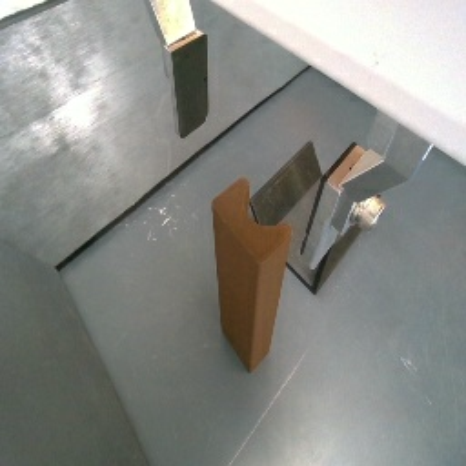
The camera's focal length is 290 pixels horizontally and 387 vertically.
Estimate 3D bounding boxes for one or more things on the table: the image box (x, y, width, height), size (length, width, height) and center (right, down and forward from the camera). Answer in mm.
brown wooden block: [213, 178, 78, 193]; [49, 30, 150]; [11, 42, 237] mm

